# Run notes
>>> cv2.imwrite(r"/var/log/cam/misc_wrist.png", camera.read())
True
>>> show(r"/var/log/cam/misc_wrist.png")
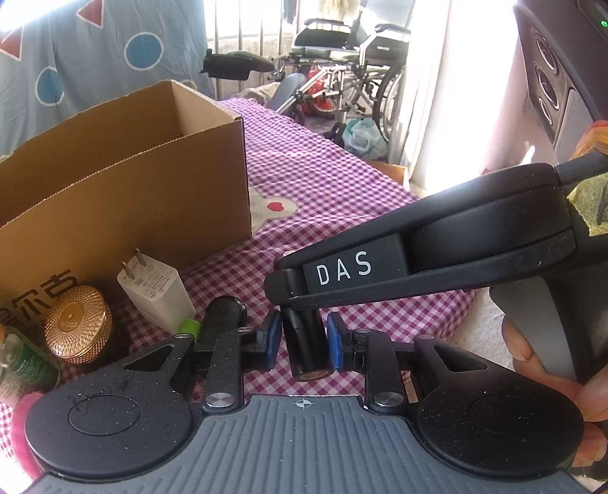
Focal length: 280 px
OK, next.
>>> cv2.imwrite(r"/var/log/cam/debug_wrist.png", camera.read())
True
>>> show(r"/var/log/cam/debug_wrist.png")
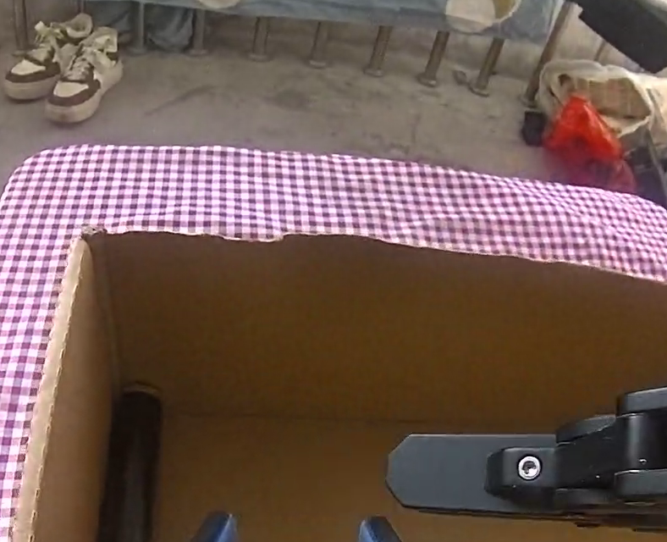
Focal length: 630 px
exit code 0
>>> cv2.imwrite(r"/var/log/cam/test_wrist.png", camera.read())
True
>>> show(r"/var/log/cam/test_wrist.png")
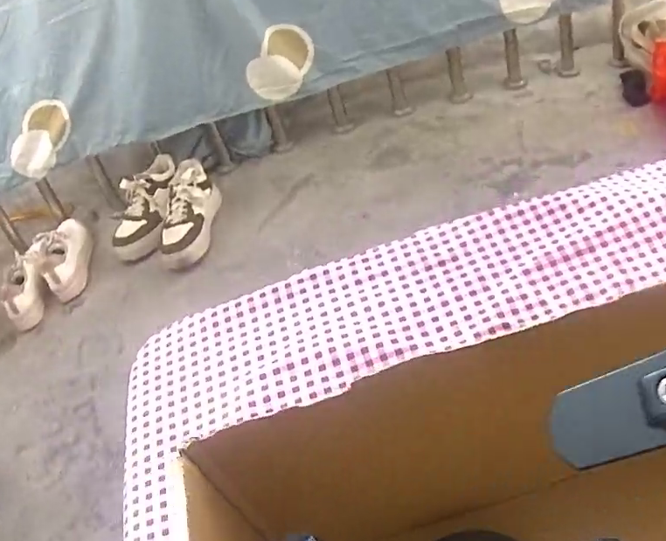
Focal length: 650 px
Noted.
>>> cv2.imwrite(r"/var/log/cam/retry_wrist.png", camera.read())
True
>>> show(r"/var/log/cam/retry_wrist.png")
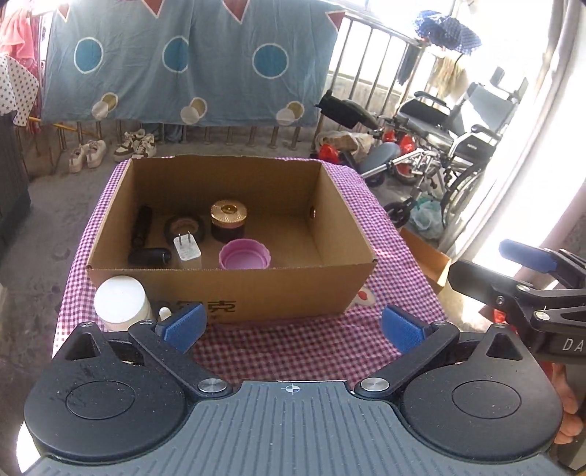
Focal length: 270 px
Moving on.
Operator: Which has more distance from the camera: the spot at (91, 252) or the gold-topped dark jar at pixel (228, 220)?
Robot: The gold-topped dark jar at pixel (228, 220)
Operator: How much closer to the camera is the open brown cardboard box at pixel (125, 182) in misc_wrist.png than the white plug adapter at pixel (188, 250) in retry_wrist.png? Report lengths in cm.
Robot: 17.1 centimeters
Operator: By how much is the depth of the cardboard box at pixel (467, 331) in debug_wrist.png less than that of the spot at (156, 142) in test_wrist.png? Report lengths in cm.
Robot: 115.6 centimeters
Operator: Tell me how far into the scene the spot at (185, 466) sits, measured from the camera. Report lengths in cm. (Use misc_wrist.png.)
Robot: 3.9 centimeters
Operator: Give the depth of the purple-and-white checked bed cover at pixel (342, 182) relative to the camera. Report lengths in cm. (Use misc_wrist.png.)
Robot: 30.7 centimeters
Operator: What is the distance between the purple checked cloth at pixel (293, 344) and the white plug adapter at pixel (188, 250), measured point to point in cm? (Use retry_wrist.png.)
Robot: 16.7 centimeters
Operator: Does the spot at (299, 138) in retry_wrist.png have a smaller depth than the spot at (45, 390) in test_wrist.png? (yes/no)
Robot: No
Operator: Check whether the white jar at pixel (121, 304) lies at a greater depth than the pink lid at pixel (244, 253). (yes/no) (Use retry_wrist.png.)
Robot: No
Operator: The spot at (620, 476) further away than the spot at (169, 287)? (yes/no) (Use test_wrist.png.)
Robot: No
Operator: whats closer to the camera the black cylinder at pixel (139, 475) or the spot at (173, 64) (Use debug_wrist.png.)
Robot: The black cylinder at pixel (139, 475)
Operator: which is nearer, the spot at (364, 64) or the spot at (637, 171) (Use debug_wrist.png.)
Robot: The spot at (637, 171)
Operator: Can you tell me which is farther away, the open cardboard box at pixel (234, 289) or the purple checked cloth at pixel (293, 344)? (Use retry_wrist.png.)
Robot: The purple checked cloth
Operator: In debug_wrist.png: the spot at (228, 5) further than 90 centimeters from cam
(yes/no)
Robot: Yes
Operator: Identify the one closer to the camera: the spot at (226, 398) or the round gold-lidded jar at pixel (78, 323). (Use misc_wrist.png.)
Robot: The spot at (226, 398)
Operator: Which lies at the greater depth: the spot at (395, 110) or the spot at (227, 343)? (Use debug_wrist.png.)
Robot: The spot at (395, 110)
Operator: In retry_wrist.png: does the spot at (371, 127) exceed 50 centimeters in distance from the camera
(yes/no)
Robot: Yes
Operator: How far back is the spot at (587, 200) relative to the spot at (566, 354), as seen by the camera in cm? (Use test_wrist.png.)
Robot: 18.3 centimeters
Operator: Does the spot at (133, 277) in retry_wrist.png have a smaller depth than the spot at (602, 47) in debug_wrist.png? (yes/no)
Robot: Yes
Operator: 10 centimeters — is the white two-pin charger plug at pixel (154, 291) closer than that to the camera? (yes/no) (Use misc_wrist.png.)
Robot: No
